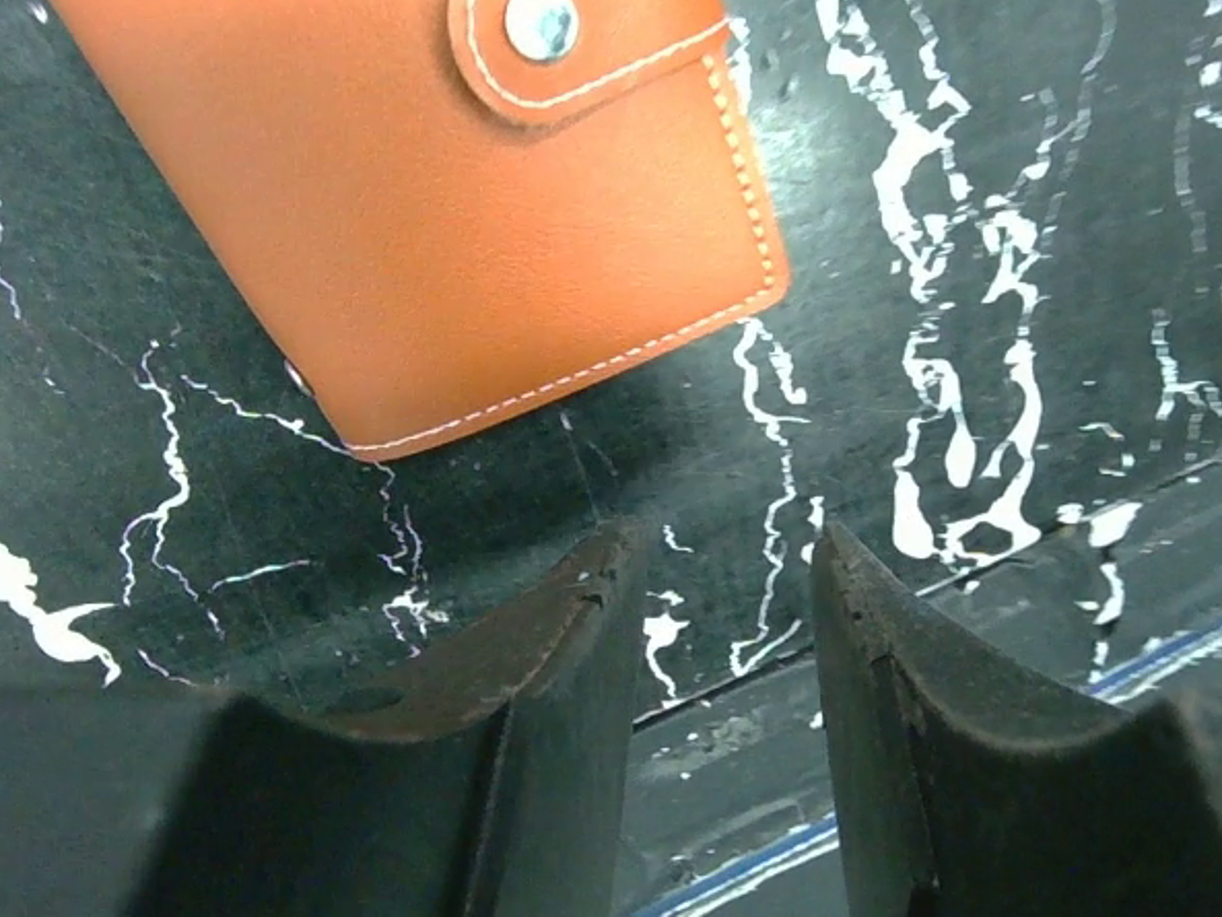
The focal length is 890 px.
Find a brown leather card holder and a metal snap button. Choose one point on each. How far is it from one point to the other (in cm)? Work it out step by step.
Brown leather card holder: at (429, 104), depth ≈ 11.7 cm
Metal snap button: at (538, 9), depth ≈ 11.3 cm
Gap across the image ≈ 1.9 cm
Depth gap = 11.7 − 11.3 = 0.4 cm
Straight-line distance = √(gap across the image² + depth gap²) = √(1.9² + 0.4²) = 1.9 cm
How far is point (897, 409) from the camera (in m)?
0.195
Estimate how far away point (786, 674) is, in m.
0.220
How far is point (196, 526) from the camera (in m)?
0.151
